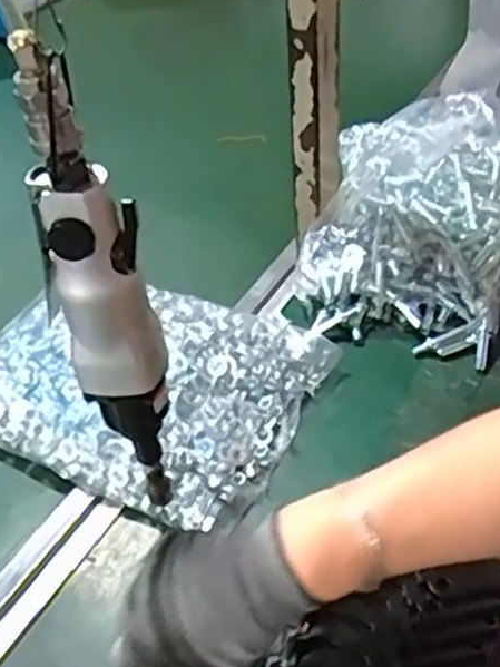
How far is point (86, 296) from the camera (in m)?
0.414
